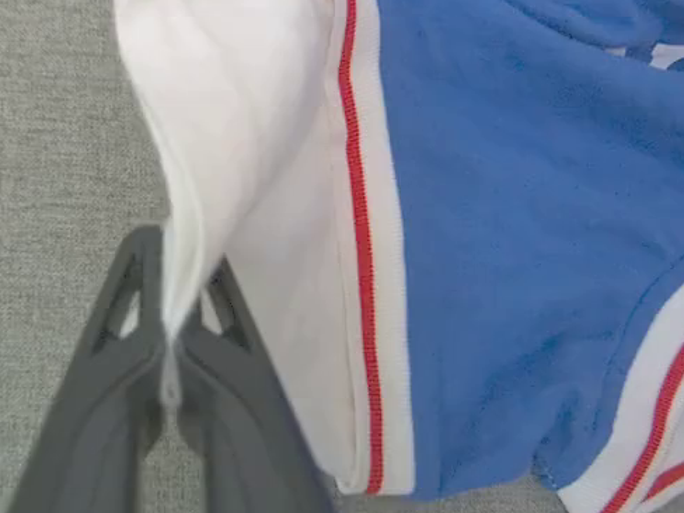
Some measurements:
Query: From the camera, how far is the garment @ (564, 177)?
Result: About 218mm
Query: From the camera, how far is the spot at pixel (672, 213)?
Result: About 234mm
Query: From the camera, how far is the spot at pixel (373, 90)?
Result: About 191mm
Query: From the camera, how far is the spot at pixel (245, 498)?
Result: About 66mm
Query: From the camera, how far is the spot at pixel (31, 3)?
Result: About 174mm
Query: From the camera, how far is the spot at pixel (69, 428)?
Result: About 68mm
